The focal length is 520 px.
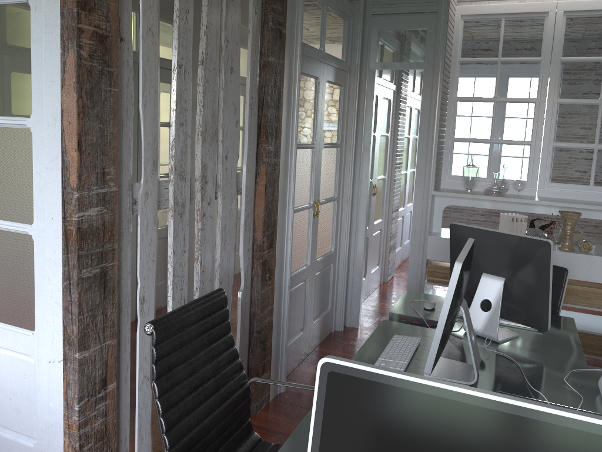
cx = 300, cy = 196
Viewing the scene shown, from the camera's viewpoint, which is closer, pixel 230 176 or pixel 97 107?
pixel 97 107

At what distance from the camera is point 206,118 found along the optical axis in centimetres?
230

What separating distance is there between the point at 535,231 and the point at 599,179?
613 millimetres

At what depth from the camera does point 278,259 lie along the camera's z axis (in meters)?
3.04

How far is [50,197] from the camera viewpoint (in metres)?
2.02

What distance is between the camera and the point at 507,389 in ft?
6.16

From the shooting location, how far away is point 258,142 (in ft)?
9.14

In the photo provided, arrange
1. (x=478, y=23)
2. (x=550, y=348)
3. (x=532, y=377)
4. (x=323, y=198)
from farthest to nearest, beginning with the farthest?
(x=478, y=23) > (x=323, y=198) > (x=550, y=348) > (x=532, y=377)

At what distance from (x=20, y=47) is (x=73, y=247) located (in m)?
0.93

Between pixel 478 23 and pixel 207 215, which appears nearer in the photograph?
pixel 207 215

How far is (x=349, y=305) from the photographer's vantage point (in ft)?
14.3

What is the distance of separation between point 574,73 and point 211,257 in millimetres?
3102

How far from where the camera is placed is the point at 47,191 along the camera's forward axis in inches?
79.7

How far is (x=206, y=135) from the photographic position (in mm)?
2309

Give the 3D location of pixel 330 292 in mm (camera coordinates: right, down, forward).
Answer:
(232, 761, 4159)

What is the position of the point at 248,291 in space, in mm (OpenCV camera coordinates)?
(-286, 511, 2829)

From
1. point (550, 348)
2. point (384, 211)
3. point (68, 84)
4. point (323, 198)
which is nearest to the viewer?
point (68, 84)

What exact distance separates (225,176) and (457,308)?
1228 mm

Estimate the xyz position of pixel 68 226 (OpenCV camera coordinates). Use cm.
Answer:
(-73, 9, 164)

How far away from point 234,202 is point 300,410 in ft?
4.41

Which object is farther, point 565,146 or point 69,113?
point 565,146

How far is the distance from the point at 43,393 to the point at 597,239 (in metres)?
6.95

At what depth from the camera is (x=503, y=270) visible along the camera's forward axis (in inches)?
91.6
